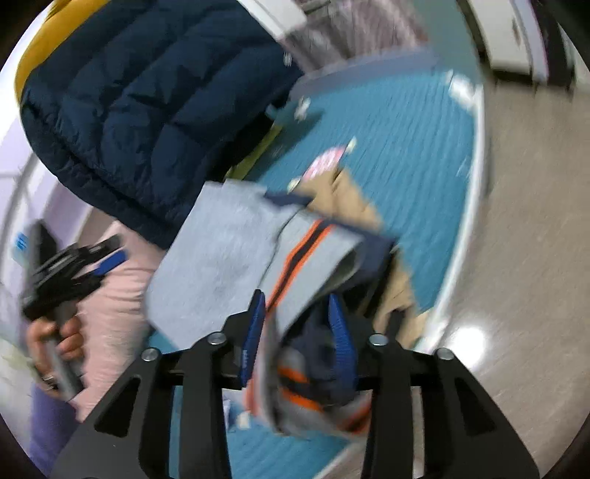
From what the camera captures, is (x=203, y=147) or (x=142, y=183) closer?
(x=142, y=183)

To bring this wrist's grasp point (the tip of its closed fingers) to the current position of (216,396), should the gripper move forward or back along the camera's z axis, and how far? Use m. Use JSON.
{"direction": "back", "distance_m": 0.077}

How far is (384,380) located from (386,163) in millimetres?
372

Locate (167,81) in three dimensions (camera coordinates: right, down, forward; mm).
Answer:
(-261, -328, 327)

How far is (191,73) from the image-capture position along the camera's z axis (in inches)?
13.45

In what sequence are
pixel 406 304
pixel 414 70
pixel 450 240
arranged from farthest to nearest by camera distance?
pixel 414 70, pixel 450 240, pixel 406 304

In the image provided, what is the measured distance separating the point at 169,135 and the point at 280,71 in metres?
0.283

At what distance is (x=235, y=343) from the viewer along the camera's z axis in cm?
7.9

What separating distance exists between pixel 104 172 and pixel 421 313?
1.697 ft

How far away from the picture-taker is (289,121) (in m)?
0.729

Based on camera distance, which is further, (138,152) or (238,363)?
(138,152)

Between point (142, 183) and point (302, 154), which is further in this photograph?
point (302, 154)

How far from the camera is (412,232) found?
0.266 metres

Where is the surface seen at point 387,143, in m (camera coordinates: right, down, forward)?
(0.174, -0.183, 0.375)

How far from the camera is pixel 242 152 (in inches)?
22.83

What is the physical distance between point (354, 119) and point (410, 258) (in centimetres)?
39.7

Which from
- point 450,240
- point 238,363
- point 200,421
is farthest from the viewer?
point 450,240

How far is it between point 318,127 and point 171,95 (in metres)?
0.392

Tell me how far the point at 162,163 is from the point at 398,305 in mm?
452

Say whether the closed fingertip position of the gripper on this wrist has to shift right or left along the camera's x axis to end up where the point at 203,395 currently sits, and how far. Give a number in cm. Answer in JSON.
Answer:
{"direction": "left", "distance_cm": 2.7}

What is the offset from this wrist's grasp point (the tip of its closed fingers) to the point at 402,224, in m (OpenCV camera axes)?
(0.143, -0.059, 0.152)

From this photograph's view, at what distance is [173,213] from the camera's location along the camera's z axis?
15.47 inches

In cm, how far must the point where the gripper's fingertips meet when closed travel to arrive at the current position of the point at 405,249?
19.2

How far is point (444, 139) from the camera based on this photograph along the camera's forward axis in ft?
0.987

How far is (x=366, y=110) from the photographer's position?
18.71 inches

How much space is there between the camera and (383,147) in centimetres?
37.7

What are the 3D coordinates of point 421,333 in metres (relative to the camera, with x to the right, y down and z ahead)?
(0.144, 0.105, 0.214)
